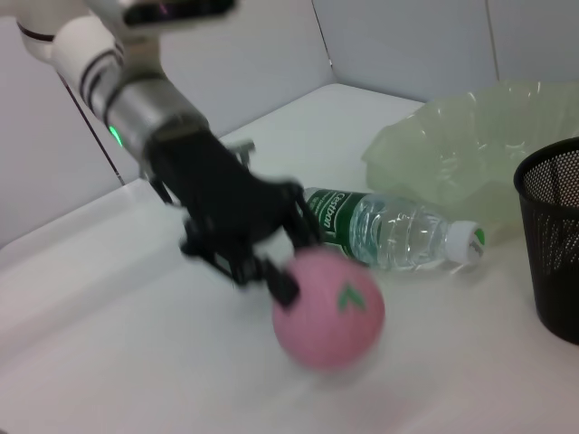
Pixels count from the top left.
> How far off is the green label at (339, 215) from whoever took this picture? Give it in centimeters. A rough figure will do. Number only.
46
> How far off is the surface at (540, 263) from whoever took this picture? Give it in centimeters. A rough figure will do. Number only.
33
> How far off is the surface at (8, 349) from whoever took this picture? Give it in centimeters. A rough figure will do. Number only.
57
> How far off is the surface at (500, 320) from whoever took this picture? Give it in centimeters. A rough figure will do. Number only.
38
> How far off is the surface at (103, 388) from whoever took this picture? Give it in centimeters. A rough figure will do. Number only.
46
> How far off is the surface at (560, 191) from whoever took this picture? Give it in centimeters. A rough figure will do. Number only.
36
